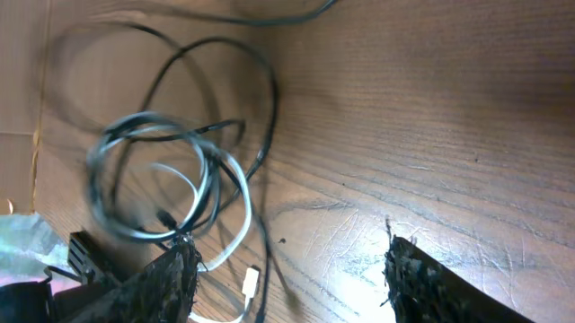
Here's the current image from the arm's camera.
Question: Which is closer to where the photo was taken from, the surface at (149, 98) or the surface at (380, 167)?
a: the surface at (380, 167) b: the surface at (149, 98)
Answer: a

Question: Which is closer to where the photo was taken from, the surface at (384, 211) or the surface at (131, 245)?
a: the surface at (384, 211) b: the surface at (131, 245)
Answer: a

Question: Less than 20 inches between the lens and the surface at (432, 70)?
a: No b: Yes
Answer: b

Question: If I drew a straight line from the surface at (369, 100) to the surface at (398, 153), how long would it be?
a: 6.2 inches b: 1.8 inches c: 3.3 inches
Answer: b

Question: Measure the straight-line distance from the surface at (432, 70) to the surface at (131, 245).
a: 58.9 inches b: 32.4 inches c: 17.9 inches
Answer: c

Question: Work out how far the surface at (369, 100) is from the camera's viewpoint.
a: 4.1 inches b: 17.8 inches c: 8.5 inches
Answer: c

